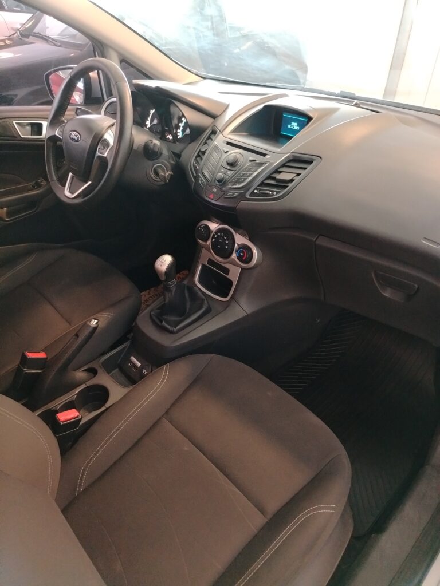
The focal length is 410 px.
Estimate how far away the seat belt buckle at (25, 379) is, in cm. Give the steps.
Edge pixels: (37, 351), (18, 401)
Physical size: about 12.2 cm
Apparent size = sqrt((37 - 18)^2 + (401 - 351)^2) = 53 px
Depth = focal length * physical size / apparent size = 410 * 12.2 / 53 = 94.4 cm
